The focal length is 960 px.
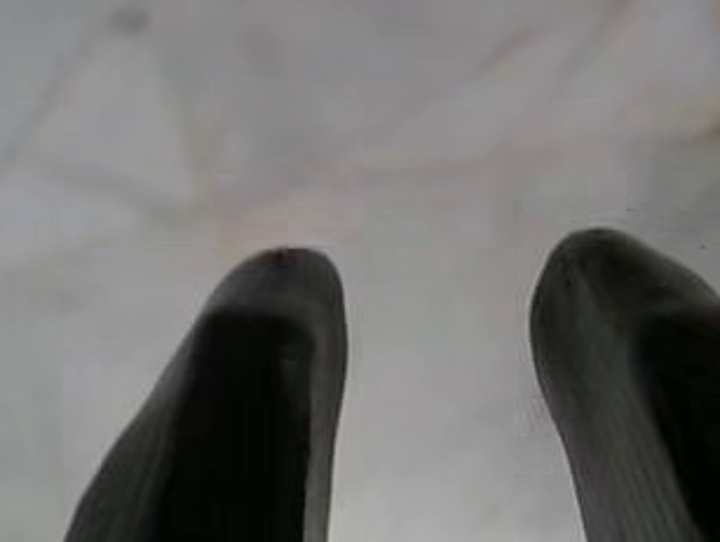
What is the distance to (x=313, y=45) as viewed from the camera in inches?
28.87

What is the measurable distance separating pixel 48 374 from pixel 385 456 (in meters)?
0.302

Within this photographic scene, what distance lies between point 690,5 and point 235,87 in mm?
344

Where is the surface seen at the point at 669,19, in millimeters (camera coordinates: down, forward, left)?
(-170, 631, -210)

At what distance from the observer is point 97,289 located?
78.0cm

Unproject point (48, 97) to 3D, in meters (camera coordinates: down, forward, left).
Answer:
(-0.145, 0.788, 0.259)

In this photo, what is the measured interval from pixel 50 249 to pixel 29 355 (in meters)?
0.089

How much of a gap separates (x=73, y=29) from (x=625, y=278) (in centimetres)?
77.1

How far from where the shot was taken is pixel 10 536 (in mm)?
805

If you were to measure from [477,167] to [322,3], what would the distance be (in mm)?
190

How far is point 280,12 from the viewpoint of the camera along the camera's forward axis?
0.744 metres

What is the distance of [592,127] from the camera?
641 millimetres

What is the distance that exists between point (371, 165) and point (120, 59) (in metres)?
0.238

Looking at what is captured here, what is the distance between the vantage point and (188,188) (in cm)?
75.5

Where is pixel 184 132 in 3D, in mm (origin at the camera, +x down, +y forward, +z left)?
(-111, 757, 140)

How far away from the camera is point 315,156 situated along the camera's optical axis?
2.355ft

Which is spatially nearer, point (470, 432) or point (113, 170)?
point (470, 432)

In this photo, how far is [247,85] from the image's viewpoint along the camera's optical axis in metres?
0.744

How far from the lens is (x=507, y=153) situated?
660mm
